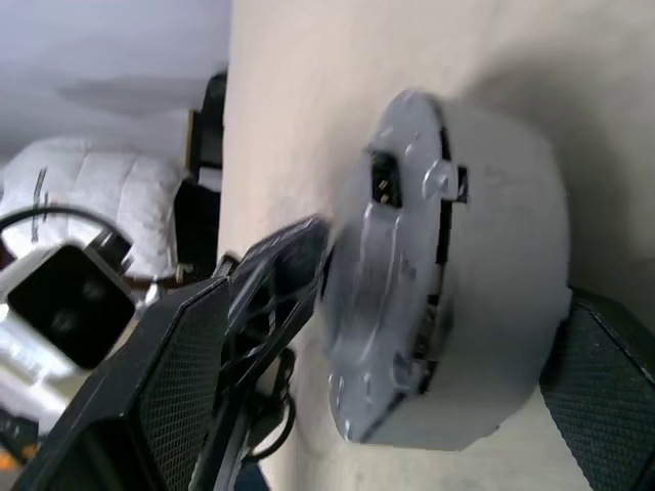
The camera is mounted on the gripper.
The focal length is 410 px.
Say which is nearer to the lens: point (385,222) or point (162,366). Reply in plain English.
Point (162,366) is closest.

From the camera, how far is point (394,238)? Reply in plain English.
Estimated at 8.1 cm.

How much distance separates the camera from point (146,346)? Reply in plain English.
It's roughly 6.4 cm from the lens.

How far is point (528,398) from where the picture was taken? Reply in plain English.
It's roughly 7.9 cm from the lens.

